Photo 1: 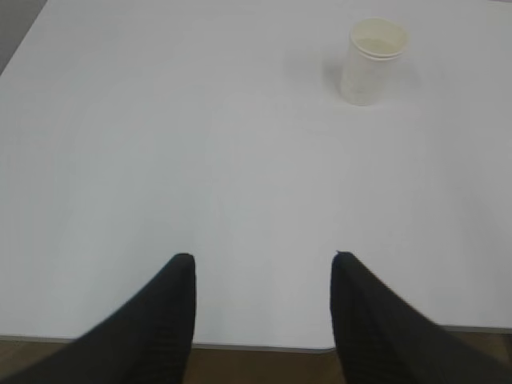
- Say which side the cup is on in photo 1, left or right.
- Right
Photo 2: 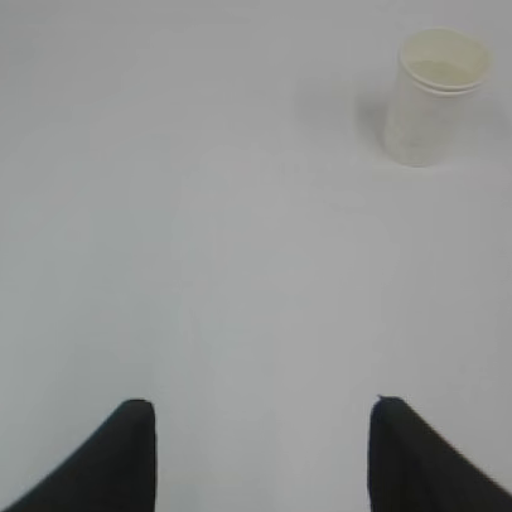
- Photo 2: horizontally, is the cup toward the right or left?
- Right
